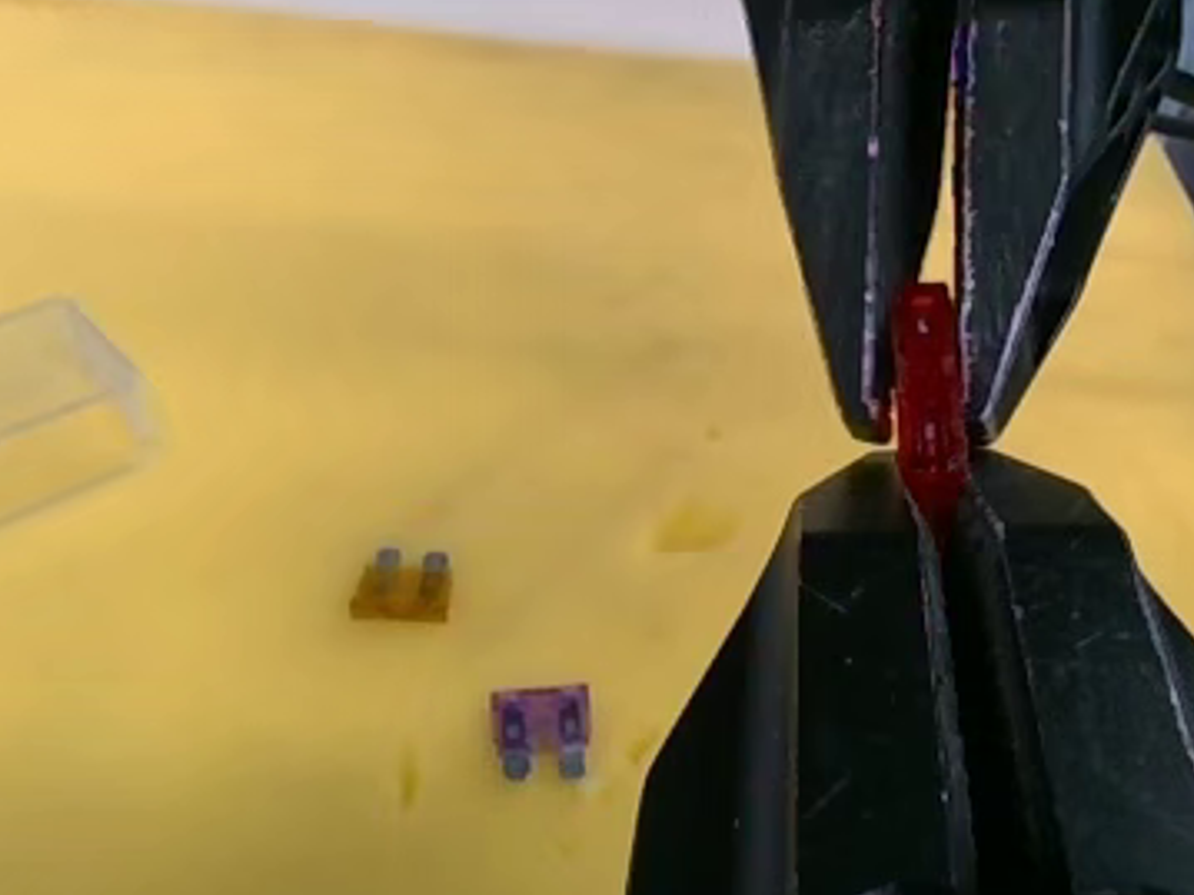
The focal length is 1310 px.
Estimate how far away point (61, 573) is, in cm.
27.2
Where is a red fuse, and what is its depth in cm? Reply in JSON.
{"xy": [926, 341], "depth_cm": 9.3}
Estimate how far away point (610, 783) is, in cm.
24.7
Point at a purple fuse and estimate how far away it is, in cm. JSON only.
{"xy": [537, 716], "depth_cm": 25.3}
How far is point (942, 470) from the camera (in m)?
0.08
